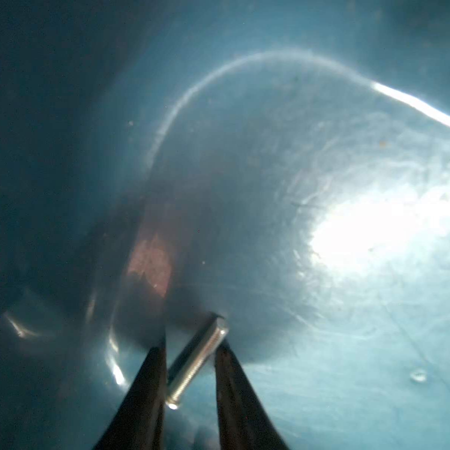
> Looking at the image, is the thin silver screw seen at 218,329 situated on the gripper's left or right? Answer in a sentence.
To bring the tool in line with the thin silver screw seen at 218,329, nudge it right.
